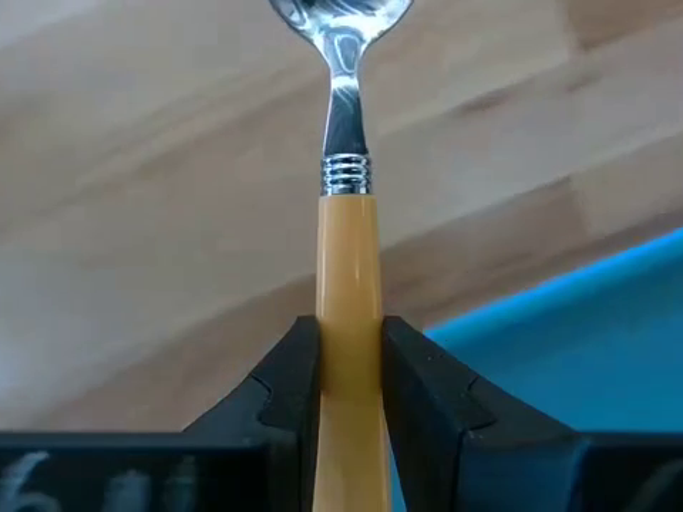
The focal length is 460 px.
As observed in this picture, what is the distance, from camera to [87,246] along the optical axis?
190 millimetres

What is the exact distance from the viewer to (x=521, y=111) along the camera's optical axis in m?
0.199

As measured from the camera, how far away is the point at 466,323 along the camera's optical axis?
18.4 centimetres

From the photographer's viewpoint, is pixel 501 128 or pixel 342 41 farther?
pixel 501 128

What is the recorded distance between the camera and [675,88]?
203 millimetres

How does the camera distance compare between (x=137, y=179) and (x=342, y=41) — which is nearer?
(x=342, y=41)

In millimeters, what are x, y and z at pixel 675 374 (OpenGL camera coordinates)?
(147, -53, -211)

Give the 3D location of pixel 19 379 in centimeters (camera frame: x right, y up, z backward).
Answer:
(-14.3, -5.4, -19.2)

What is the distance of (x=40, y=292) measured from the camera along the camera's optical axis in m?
0.190

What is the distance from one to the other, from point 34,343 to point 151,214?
0.078 meters

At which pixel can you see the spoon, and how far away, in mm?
(343, 214), 102 mm

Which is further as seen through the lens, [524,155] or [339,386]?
[524,155]

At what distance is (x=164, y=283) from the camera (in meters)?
0.194

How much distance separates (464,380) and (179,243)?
15.0 centimetres

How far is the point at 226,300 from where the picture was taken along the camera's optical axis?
0.196 meters

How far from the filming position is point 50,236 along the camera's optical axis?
18.8cm

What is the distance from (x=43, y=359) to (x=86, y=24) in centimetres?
14.3

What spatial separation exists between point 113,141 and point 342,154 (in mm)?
130

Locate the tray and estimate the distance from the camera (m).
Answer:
(650, 327), 0.208 m
